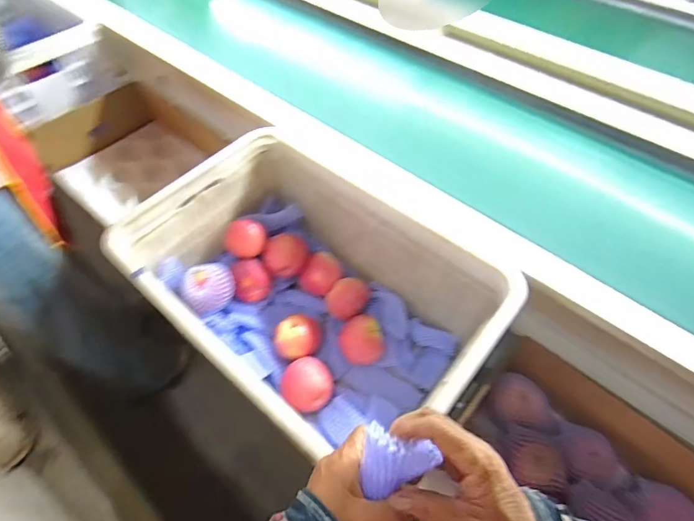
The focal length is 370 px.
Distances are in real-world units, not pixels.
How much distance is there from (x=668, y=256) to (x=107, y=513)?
128.9 cm

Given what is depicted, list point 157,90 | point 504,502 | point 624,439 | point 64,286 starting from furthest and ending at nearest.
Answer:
point 157,90
point 64,286
point 624,439
point 504,502

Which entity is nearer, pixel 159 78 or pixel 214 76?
pixel 214 76

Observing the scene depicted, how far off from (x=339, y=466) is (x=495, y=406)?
0.433 m

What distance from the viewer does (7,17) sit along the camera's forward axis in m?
0.963

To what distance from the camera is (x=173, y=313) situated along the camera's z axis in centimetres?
48.8

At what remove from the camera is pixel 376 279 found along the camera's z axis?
754 mm

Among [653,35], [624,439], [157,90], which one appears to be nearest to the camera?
[624,439]

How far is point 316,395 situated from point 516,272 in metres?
0.379

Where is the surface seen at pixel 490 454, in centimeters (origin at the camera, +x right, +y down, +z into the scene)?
(10.3, 13.9, 27.0)

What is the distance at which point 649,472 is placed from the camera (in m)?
0.598

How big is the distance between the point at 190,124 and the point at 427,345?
30.78 inches

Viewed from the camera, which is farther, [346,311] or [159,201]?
[346,311]

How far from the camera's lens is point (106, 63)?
3.052ft

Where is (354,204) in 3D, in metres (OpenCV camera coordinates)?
(0.013, -0.098, 0.660)

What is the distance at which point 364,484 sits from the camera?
0.283m

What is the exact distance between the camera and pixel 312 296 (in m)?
0.770

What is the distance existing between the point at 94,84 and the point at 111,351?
686 mm

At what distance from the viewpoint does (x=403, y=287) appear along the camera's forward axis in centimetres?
72.3

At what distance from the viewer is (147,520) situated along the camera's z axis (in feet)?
2.772

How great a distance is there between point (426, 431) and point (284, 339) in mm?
438

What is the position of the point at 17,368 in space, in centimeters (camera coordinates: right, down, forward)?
(-78.5, 25.7, 86.2)

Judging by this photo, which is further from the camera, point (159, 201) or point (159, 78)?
point (159, 78)
